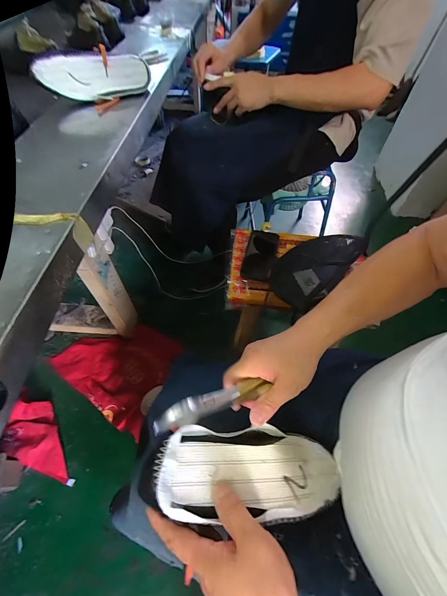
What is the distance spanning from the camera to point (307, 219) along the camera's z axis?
1.353m

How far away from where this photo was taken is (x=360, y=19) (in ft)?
1.861

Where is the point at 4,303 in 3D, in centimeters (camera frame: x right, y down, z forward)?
(-27.5, 0.7, 33.1)

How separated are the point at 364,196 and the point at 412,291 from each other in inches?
54.41

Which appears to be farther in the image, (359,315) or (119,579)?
(119,579)

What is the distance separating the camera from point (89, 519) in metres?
0.721

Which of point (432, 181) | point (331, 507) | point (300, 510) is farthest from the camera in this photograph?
point (432, 181)

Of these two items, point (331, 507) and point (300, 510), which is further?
point (331, 507)

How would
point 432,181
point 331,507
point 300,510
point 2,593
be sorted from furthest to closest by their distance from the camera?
point 432,181 → point 2,593 → point 331,507 → point 300,510

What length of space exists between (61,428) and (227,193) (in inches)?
35.23

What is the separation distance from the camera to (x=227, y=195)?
820 millimetres

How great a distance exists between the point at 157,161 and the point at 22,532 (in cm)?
164.9

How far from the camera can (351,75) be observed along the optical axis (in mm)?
597

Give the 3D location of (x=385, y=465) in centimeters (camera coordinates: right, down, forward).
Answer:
(15.5, 16.0, 25.2)

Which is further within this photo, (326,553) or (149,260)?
(149,260)

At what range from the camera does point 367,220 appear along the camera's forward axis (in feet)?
4.572

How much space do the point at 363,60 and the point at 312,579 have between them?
893 mm

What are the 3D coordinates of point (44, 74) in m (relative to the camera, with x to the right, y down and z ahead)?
(-0.419, -0.523, 0.619)

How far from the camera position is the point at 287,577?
218 millimetres

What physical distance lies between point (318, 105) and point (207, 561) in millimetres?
881

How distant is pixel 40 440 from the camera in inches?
31.15

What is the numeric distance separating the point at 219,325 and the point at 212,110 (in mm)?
742

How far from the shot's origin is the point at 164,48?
1002 millimetres
